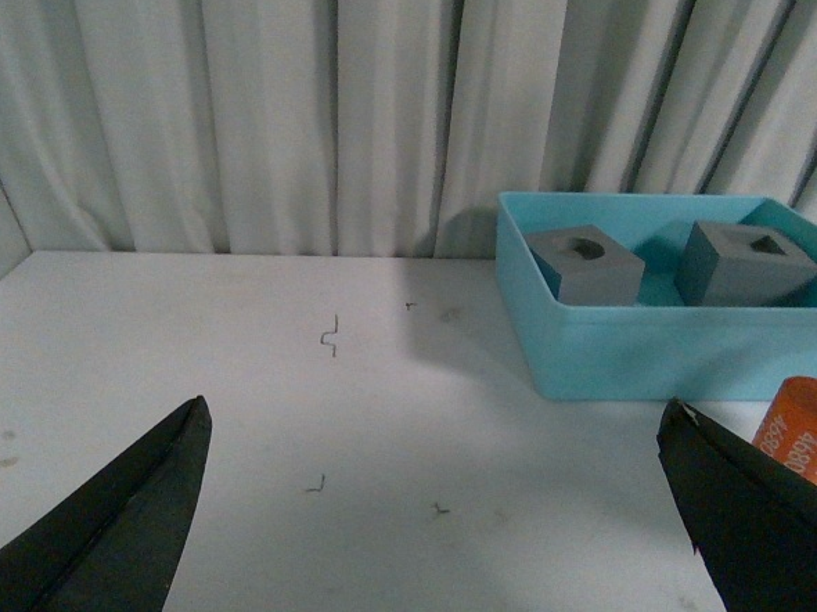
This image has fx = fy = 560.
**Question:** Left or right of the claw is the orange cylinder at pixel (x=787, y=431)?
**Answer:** The orange cylinder at pixel (x=787, y=431) is positioned to the gripper's right.

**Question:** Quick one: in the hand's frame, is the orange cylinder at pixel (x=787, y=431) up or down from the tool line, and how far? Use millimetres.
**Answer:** The up/down offset of the orange cylinder at pixel (x=787, y=431) from the tool axis, in the gripper's frame, is 198 mm down.

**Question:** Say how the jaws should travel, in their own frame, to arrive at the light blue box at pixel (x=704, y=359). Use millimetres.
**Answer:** Using the gripper's own axes, the move from the fingertips to the light blue box at pixel (x=704, y=359) is 262 mm right, 205 mm down and 281 mm forward.

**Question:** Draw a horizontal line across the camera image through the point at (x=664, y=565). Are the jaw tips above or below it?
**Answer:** In the camera image, the jaw tips are above the point at (x=664, y=565).

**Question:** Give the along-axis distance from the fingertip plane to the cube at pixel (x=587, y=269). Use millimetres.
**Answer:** The remaining forward travel before the fingers are even with the cube at pixel (x=587, y=269) is 359 mm.

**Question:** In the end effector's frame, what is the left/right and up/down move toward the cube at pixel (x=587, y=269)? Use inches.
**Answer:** To line the gripper up with the cube at pixel (x=587, y=269) in its own frame, it should move 7.2 in right and 6.4 in down.

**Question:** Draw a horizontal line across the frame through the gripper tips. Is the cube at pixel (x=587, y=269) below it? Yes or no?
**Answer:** No.

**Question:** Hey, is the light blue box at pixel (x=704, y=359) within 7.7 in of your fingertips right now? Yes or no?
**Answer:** no

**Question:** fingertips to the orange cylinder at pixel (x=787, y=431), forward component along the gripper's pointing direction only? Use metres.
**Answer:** In the gripper's forward direction, the gap from the tips to the orange cylinder at pixel (x=787, y=431) measures 0.193 m.

